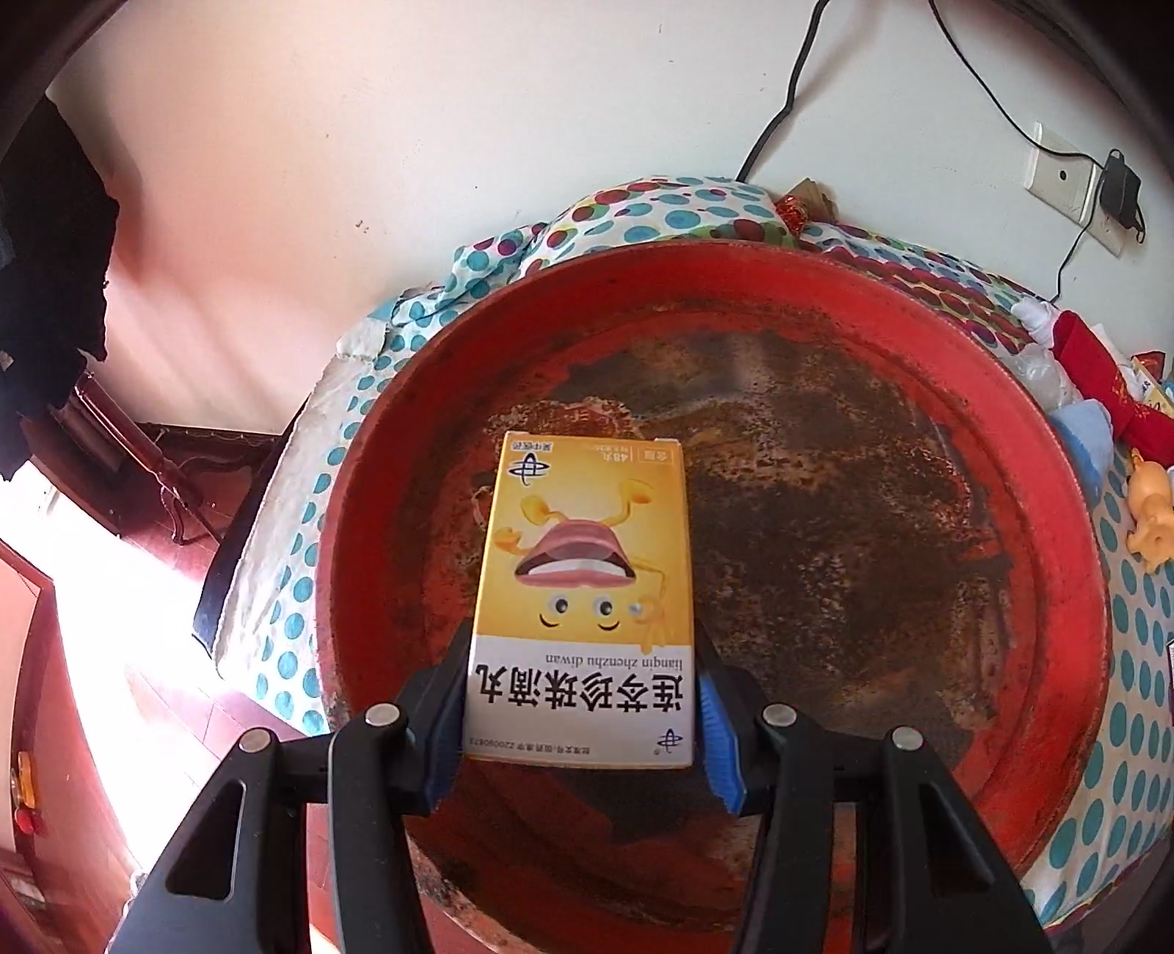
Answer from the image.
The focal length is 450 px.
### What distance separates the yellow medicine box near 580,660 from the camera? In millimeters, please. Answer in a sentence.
Along the camera's viewing axis, the yellow medicine box near 580,660 is 93 mm out.

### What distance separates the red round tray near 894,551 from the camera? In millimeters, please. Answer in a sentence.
Along the camera's viewing axis, the red round tray near 894,551 is 147 mm out.

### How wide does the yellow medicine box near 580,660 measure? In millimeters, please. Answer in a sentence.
The real width of the yellow medicine box near 580,660 is roughly 49 mm.

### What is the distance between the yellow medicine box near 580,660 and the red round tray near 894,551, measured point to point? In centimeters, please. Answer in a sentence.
The yellow medicine box near 580,660 and the red round tray near 894,551 sit about 13.7 cm from each other.

